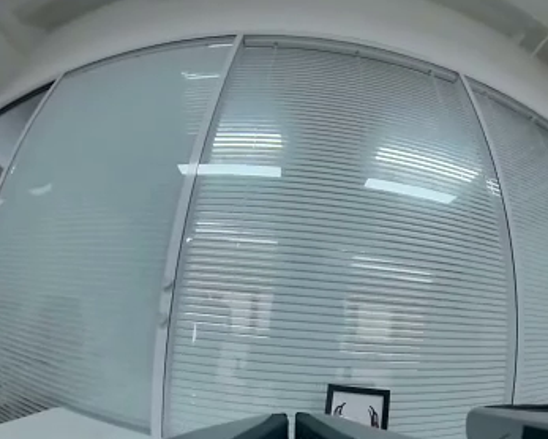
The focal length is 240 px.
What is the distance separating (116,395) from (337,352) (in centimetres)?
65.6

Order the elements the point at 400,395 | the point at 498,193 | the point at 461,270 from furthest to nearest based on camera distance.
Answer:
the point at 498,193 → the point at 461,270 → the point at 400,395

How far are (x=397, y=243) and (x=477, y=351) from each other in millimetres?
429

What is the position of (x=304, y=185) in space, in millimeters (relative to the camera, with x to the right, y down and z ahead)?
(89, -104, 740)

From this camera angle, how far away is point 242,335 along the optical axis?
562mm

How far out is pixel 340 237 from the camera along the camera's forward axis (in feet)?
2.184

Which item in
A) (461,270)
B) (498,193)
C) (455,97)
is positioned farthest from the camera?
(455,97)

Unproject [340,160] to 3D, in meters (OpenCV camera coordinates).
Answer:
(0.209, -0.197, 0.778)

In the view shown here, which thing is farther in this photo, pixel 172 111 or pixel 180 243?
pixel 172 111

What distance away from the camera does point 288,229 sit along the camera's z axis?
68.1 centimetres

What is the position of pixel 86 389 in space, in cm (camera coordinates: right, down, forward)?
(-59.9, 46.8, 50.0)

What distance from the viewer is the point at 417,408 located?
449 millimetres

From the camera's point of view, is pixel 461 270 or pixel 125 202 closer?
pixel 461 270

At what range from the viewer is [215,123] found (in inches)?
33.99

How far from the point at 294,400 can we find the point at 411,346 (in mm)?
359

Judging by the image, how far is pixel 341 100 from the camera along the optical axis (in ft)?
2.960

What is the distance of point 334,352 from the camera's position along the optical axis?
53.3 cm

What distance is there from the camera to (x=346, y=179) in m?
0.747

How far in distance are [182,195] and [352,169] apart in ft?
1.744

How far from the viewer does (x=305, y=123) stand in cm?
84.7

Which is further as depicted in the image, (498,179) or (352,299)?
(498,179)

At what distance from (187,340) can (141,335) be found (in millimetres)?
138

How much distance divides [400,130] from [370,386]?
0.874m
